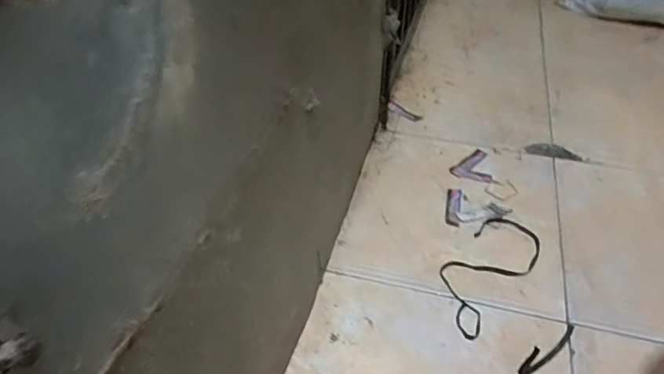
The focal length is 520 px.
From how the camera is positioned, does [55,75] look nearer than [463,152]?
Yes

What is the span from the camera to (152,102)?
0.252m

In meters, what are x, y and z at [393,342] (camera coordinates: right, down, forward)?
(0.082, 0.207, 0.691)

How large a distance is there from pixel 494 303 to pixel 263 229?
0.430 m

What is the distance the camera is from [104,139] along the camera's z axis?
0.227 metres

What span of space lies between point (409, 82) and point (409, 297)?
0.649 m

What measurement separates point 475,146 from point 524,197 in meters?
0.173

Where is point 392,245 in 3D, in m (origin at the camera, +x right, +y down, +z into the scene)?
(0.095, 0.093, 0.825)

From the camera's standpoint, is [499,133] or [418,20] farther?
[418,20]

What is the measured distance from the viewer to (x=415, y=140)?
41.97 inches

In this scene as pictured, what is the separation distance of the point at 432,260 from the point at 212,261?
0.518m

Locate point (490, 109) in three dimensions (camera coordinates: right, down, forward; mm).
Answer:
(344, -168, 1132)

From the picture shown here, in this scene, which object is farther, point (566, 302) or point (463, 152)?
point (463, 152)

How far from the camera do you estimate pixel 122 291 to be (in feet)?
0.859

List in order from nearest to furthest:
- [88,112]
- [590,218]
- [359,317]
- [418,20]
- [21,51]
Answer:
1. [21,51]
2. [88,112]
3. [359,317]
4. [590,218]
5. [418,20]

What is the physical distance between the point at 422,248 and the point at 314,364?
26.2 cm

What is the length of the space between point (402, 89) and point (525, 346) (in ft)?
2.251

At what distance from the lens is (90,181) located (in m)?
0.223

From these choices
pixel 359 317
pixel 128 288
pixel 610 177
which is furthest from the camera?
pixel 610 177

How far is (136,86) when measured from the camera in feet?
0.785

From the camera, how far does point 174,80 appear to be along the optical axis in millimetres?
268

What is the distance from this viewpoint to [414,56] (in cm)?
134.8

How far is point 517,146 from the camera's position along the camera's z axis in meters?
1.044
